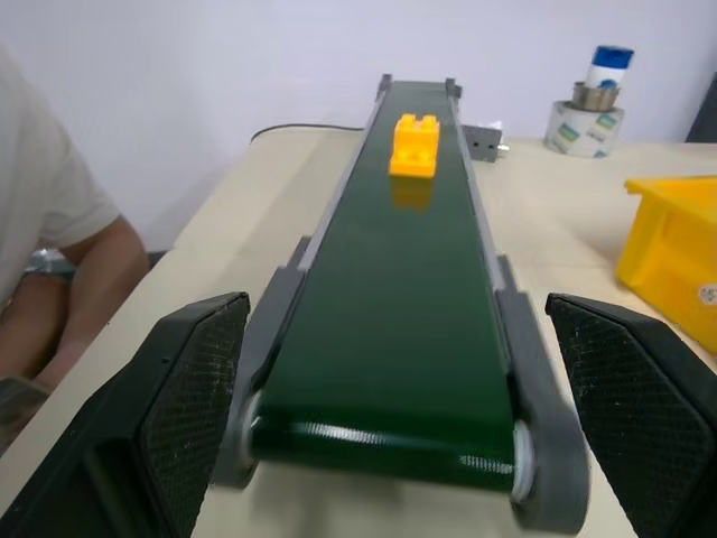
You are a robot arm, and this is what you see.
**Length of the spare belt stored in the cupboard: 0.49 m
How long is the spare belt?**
0.49 m

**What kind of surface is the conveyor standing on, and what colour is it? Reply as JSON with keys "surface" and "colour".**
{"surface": "table", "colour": "cream"}

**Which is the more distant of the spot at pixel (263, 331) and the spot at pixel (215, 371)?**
spot at pixel (263, 331)

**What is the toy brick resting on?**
The toy brick is on the green conveyor belt.

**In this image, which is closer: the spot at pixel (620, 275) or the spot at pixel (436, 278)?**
spot at pixel (436, 278)

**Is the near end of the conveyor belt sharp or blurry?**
Slightly blurry

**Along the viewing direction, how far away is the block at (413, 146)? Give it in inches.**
11.5

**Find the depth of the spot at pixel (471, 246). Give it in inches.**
8.1

